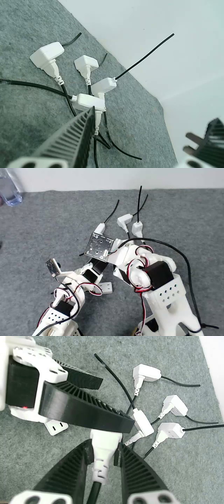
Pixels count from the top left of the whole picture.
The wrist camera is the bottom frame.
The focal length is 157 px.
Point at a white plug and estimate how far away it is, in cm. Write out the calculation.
Pixel: (103, 442)
Opposite edges: (99, 482), (106, 431)
Size in the image = √((106 - 99)² + (482 - 431)²) = 51 px
Real size ≈ 3.8 cm
Distance = focal length × real size / size in the image = 157 × 3.8 / 51 = 11.7 cm
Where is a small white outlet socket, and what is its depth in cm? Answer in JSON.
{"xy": [56, 428], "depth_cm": 24.6}
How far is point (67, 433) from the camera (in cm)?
27.3
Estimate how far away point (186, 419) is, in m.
0.376
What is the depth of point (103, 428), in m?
0.118
